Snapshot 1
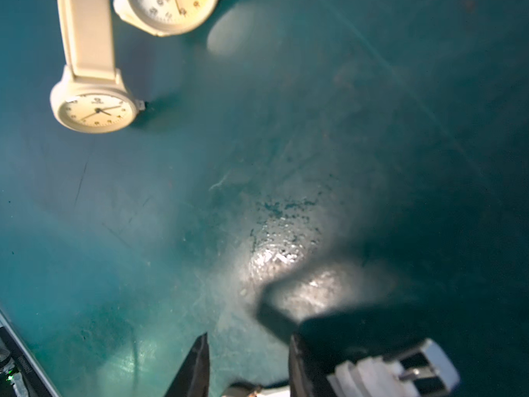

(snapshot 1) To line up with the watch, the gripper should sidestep left.
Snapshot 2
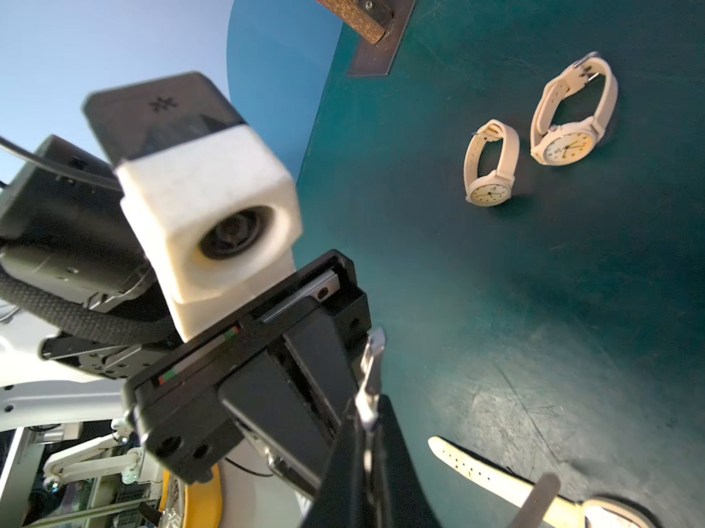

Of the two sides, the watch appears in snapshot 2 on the right.
